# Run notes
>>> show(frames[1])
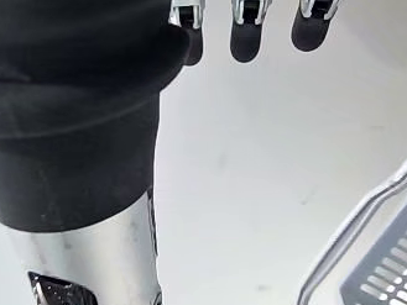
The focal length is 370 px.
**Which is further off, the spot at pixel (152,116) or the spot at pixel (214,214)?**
The spot at pixel (214,214).

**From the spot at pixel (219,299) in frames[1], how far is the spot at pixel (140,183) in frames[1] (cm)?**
Approx. 73.4 centimeters.

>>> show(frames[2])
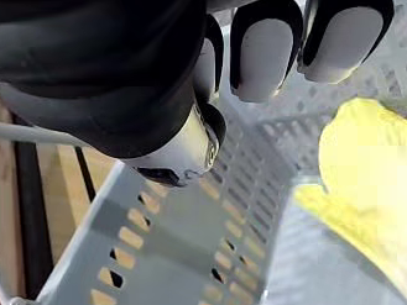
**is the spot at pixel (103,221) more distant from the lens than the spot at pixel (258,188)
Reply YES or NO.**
NO.

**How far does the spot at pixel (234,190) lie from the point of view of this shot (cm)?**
Approx. 33.4 centimeters.

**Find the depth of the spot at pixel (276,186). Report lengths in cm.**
Approx. 37.6 centimeters.

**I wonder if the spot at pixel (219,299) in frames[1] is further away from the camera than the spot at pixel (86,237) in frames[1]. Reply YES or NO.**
YES.

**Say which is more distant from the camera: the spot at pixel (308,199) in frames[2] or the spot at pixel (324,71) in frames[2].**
The spot at pixel (308,199) in frames[2].

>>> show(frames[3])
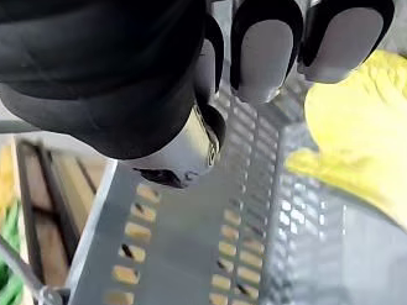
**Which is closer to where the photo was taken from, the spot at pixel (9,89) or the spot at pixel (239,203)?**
The spot at pixel (9,89).

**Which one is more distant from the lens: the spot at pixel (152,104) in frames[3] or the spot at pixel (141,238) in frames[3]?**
The spot at pixel (141,238) in frames[3].

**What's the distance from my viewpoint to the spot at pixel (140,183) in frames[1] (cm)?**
Approx. 7.9 centimeters.

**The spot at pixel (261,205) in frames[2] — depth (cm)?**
Approx. 36.2 centimeters.

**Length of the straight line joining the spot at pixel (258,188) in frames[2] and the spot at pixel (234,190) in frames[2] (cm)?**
Approx. 3.6 centimeters.

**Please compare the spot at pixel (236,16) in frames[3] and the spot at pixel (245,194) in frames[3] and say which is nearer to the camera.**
The spot at pixel (236,16) in frames[3].

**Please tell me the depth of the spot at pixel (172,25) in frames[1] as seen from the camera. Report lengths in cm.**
Approx. 6.5 centimeters.

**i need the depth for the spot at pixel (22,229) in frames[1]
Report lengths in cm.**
Approx. 7.2 centimeters.

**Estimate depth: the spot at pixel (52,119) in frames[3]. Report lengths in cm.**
Approx. 7.3 centimeters.

